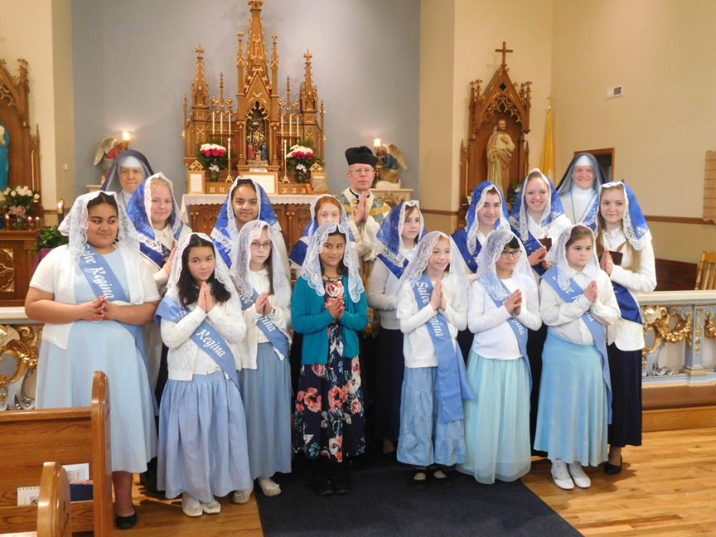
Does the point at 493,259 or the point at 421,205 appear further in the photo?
the point at 421,205

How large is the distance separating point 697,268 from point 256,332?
5.35 meters

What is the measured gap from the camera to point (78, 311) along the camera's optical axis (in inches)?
118

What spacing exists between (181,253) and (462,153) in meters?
7.22

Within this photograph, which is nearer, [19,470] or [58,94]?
[19,470]

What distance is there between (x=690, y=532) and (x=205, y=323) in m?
2.64

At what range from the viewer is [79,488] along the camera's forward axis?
262cm

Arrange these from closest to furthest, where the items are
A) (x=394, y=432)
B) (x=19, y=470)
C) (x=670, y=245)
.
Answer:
1. (x=19, y=470)
2. (x=394, y=432)
3. (x=670, y=245)

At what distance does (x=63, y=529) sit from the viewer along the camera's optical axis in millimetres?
1426

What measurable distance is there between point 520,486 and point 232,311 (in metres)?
1.91

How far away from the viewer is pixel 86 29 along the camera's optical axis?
31.6 ft

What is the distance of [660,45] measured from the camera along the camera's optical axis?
24.9 ft

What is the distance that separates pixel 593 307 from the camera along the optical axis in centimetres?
354

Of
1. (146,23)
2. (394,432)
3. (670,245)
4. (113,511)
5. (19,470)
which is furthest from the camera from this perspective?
(146,23)

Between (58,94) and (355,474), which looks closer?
(355,474)

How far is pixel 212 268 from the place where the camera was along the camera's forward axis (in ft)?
10.7

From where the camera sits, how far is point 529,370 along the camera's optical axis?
365cm

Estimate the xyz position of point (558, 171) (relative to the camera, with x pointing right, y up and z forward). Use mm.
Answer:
(3184, 1549, 10102)

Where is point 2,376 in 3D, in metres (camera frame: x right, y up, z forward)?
(-2.06, -0.63, 3.69)

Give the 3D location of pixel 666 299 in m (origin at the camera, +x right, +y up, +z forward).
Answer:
(2.22, -0.22, 4.56)

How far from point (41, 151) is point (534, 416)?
7431 millimetres

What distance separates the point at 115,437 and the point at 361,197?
219 centimetres

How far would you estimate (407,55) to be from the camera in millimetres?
11047
